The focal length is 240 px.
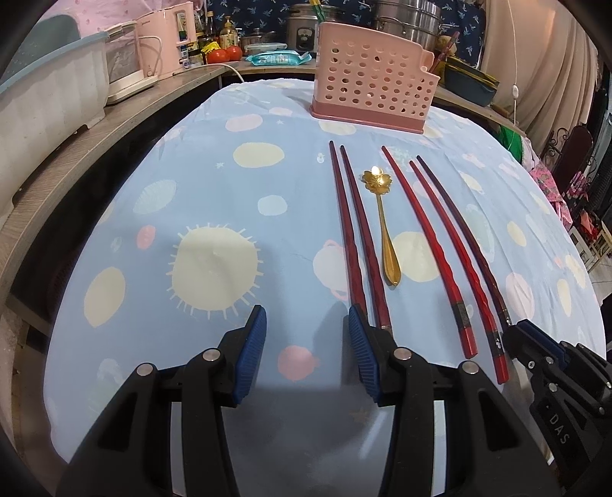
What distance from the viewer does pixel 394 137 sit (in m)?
0.276

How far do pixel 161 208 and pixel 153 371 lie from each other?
0.153m

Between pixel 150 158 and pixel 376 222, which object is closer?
pixel 376 222

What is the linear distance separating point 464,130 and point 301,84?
0.370 m

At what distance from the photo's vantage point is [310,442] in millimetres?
87

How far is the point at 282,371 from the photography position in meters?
0.110

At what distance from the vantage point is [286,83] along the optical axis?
42.5 centimetres

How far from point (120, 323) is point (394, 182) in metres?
0.257

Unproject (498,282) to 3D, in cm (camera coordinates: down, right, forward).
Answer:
(3.0, 16.4, 14.9)

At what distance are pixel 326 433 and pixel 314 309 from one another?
7.1 cm

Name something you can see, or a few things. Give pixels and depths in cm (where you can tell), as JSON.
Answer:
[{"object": "pink perforated utensil basket", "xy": [371, 80], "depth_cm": 25.1}, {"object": "grey-blue tub", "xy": [46, 88]}, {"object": "gold flower-headed spoon", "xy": [383, 229], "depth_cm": 17.5}, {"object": "pink kettle", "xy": [168, 38]}, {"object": "blue spotted tablecloth", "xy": [214, 213], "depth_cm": 17.2}]

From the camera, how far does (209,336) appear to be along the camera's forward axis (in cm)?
11.7

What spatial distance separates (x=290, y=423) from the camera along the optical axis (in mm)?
93

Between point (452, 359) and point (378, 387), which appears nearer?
point (378, 387)

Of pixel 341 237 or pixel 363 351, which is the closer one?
pixel 363 351

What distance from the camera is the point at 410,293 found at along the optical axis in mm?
142

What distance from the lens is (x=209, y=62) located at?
23.40 inches

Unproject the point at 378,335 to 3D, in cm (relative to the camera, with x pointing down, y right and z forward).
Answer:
(3.7, 3.0, 9.1)
